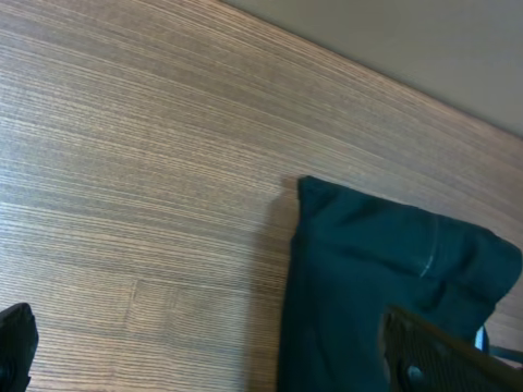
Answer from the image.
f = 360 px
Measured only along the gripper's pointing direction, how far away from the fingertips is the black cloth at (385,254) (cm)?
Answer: 23.0 centimetres.
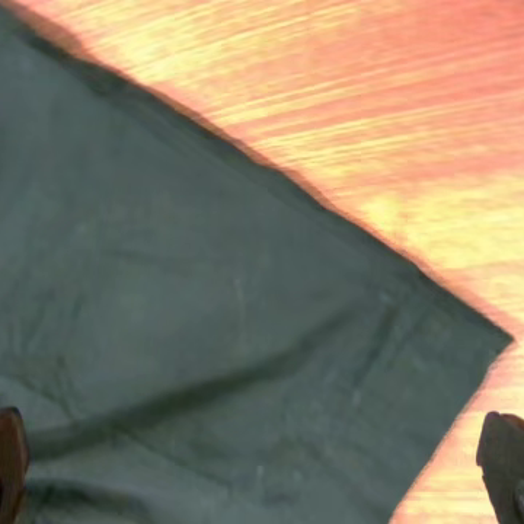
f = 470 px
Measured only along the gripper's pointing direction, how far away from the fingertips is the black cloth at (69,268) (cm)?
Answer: 22.0 centimetres.
